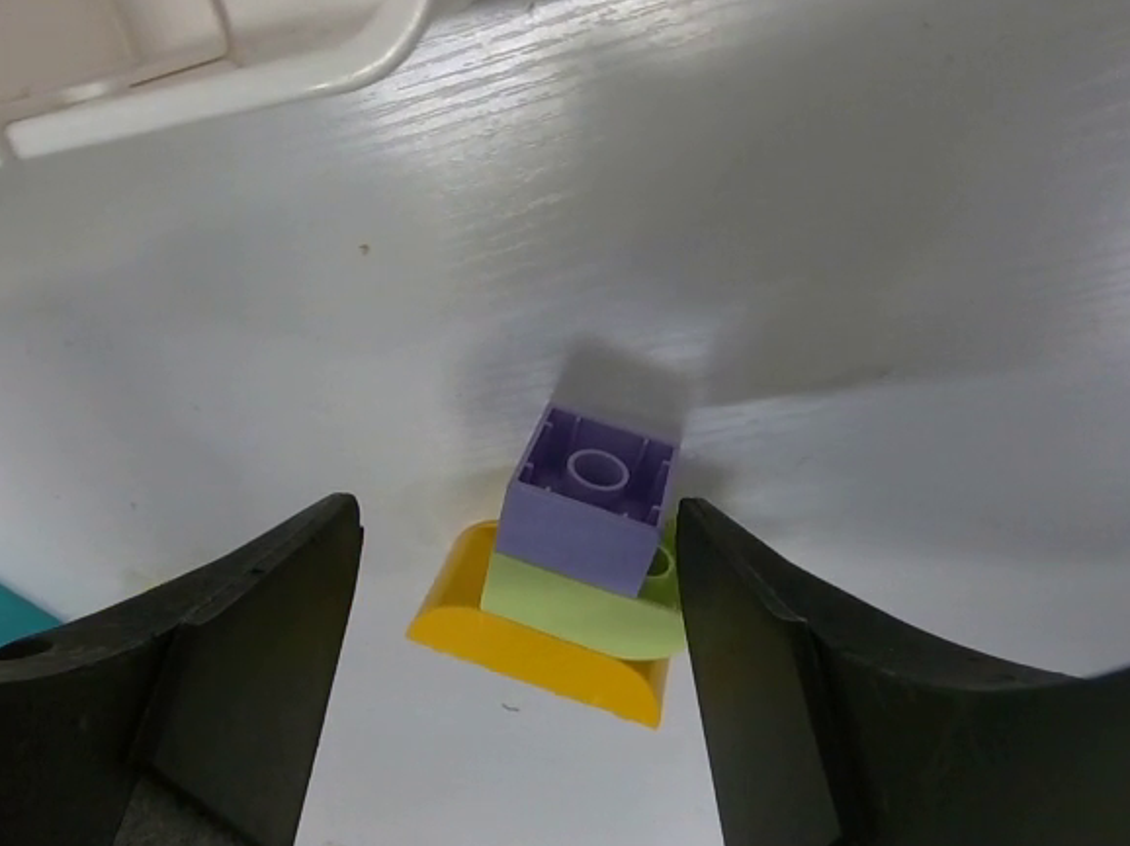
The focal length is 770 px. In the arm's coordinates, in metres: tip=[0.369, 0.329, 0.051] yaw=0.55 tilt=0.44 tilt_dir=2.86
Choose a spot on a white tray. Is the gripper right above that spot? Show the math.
White tray: at (34, 51)
Going straight down, the gripper lands at: (522, 502)
Offset right in the image ≈ -0.087 m
Offset up in the image ≈ 0.079 m
Image right, in the arm's axes = (cos(yaw), sin(yaw)) = (cos(0.55), sin(0.55)) = (0.853, 0.523)
Image up, in the arm's axes = (-sin(yaw), cos(yaw)) = (-0.523, 0.853)
Move = offset right * image right + offset up * image up = -0.087 * (0.853, 0.523) + 0.079 * (-0.523, 0.853) = (-0.116, 0.022) m
New position = tip + move = (0.369, 0.329) + (-0.116, 0.022) = (0.253, 0.351) m
Length of the move = sqrt((-0.116)^2 + 0.022^2) = 0.118 m
Lined up (within 0.02 m)? 0.118 >= 0.02, so no
